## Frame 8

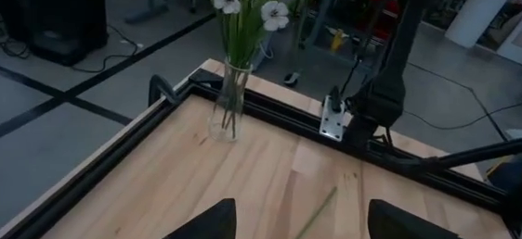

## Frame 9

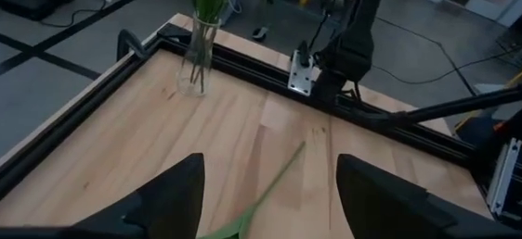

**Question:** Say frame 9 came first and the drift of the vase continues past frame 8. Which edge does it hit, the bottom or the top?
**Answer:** the bottom

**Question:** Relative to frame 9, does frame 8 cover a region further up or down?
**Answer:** up

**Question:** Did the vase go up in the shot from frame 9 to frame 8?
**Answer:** no

